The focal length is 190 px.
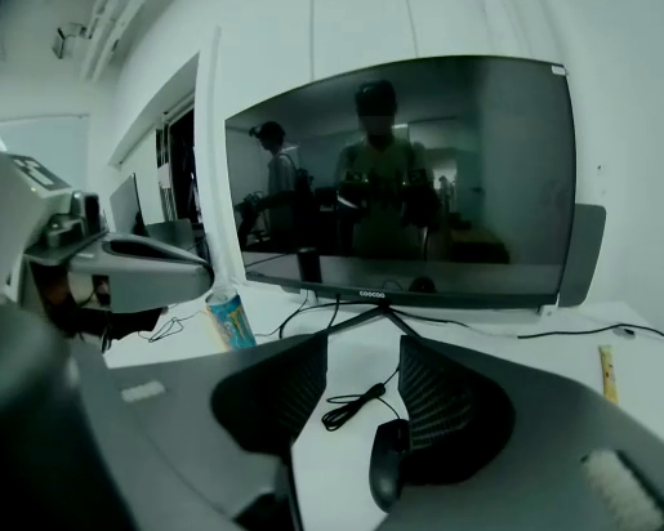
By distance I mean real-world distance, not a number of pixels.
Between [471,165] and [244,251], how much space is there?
0.46m

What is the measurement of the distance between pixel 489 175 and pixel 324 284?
313 mm

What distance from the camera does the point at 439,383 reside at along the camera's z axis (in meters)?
0.07

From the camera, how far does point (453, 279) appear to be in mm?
252

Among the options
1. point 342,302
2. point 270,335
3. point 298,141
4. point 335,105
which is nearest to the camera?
point 335,105

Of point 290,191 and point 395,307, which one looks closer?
point 290,191

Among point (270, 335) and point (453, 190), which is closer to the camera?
point (453, 190)

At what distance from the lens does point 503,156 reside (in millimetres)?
160

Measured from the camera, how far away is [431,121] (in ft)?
0.61

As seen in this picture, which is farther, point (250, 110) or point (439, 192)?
point (250, 110)

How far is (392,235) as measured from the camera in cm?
26.9

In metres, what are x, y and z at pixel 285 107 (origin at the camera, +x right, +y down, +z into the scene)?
(-0.088, -0.259, 0.264)

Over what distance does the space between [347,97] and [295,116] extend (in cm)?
9.3

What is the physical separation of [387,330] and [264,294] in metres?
0.39

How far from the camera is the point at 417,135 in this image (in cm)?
20.1

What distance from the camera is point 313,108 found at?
9.66 inches

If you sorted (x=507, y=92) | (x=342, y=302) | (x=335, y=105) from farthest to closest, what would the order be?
(x=342, y=302), (x=335, y=105), (x=507, y=92)

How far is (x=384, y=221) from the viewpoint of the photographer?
266 mm

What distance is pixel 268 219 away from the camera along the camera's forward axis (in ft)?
1.19

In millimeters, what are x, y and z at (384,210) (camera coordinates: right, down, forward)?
(74, -78, 260)

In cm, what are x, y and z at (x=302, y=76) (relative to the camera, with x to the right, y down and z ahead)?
(-11.0, -53.9, 41.5)

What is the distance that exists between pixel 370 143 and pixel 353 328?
1.150 feet

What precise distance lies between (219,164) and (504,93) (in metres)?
0.85
